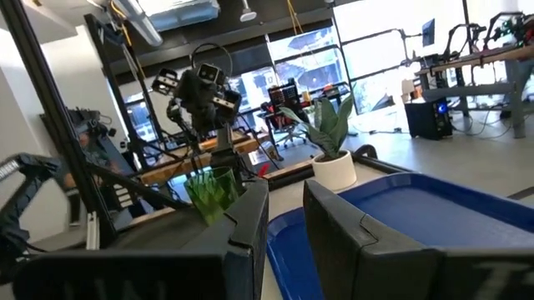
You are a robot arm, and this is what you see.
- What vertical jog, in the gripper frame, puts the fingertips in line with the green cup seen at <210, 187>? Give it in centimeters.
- The TCP, moving up or down in the gripper's frame to center on the green cup seen at <210, 187>, needs to go 17.4 cm down.
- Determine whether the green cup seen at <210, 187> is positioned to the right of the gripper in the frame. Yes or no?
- No.
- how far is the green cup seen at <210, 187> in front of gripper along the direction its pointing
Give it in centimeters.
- To be level with the green cup seen at <210, 187>, the gripper must still advance 32.8 cm.
